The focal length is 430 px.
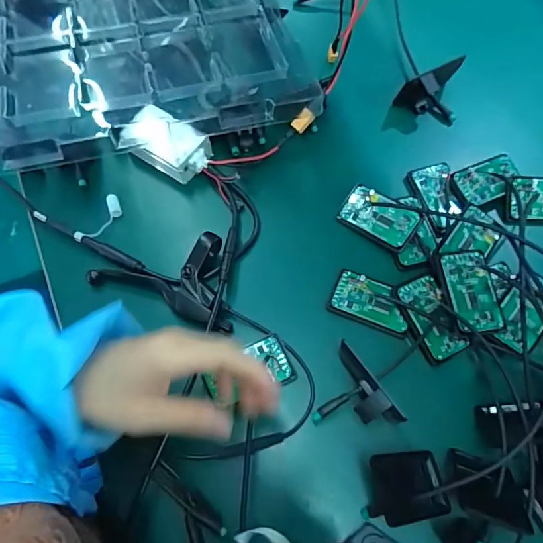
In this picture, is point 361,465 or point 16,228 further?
point 16,228

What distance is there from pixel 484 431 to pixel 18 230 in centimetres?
54.8

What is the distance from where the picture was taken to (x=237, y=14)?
50.7cm

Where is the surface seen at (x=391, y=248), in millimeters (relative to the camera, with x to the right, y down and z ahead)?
(122, -23, 438)

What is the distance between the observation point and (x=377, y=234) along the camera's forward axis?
17.53 inches

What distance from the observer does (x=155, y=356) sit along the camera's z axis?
9.78 inches

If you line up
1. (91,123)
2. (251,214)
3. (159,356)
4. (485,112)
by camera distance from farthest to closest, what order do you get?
(485,112) → (251,214) → (91,123) → (159,356)

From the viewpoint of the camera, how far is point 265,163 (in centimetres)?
49.8

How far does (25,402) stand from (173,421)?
0.082 meters

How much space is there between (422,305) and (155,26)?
0.419 meters

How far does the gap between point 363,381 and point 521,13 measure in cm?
56.5

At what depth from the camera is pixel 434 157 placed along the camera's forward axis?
50.2 cm

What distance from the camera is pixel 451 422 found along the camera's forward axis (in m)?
0.377

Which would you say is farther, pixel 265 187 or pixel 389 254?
pixel 265 187

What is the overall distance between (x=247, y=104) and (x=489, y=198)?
269 millimetres

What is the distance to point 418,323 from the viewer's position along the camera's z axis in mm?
396

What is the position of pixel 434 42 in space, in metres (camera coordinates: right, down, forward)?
(0.219, -0.306, 0.595)

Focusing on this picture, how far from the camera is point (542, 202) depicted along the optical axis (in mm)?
450

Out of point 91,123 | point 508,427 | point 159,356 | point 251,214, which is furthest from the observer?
point 251,214

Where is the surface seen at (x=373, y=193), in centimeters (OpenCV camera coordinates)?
(10.6, -8.1, 45.3)

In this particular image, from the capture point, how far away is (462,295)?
39.1 centimetres

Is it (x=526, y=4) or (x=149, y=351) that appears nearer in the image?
(x=149, y=351)

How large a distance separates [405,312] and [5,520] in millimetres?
331
